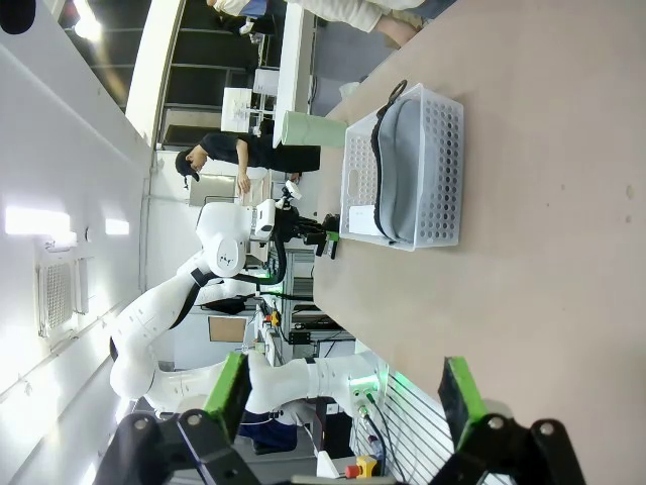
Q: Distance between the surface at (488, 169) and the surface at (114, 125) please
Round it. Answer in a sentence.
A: They're about 160 in apart.
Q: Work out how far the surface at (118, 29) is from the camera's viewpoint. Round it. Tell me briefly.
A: Looks like 178 in.
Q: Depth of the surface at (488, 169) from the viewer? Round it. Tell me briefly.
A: Maybe 16 in.
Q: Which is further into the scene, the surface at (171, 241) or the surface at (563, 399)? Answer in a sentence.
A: The surface at (171, 241) is more distant.
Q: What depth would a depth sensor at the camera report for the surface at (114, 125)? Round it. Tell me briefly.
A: Around 132 in.
